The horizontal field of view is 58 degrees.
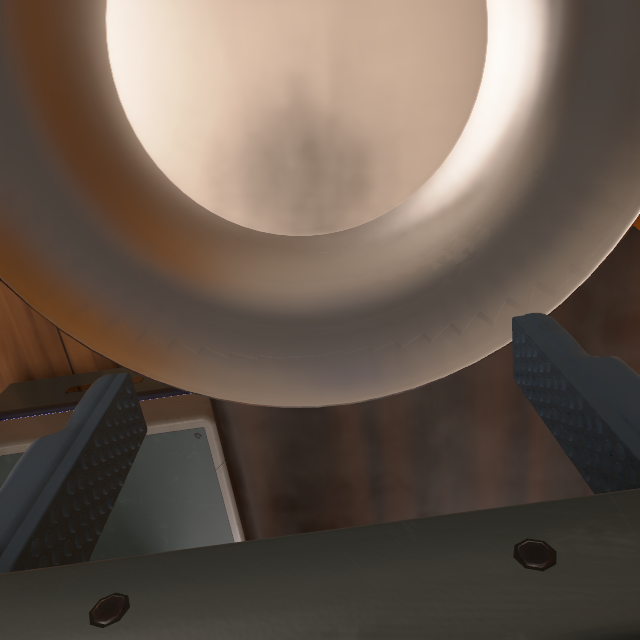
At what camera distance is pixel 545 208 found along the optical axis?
0.265 metres

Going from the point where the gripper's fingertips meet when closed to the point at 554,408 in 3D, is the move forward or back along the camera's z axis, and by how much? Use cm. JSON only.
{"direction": "back", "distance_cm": 2.9}

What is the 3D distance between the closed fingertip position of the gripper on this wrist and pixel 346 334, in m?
0.124

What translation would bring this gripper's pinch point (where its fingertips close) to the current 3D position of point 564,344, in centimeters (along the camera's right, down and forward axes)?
(5.8, -1.0, -2.6)

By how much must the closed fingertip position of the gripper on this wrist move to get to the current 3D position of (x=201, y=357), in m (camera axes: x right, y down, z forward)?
(-0.056, 0.002, 0.103)

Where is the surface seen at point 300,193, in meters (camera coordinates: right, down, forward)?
(-0.010, -0.067, 0.303)

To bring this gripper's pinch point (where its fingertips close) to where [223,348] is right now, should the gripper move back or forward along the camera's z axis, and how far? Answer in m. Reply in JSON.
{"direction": "forward", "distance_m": 0.111}

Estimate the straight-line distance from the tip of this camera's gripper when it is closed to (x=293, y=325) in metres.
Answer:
0.131

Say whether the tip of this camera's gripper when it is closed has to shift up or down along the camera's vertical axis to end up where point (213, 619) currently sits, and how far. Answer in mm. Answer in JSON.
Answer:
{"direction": "down", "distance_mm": 18}

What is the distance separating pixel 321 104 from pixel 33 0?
0.443 ft

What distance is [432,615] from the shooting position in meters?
0.061

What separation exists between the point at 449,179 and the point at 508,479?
211mm

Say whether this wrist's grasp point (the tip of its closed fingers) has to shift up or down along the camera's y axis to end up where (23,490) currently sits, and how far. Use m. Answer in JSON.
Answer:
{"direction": "down", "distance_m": 0.018}

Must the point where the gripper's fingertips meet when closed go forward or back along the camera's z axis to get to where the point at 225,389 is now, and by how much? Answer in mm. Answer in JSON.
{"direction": "forward", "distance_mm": 94}

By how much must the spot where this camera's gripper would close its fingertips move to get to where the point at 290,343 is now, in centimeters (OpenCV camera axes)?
(-1.6, -0.4, 12.0)

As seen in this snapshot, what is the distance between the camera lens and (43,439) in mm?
132

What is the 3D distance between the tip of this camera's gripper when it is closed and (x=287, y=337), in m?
0.125

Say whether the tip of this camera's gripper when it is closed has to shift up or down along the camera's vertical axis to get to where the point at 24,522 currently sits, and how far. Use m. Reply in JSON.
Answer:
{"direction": "down", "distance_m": 0.022}

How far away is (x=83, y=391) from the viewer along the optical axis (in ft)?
3.326

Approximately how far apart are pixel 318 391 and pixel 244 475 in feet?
0.484
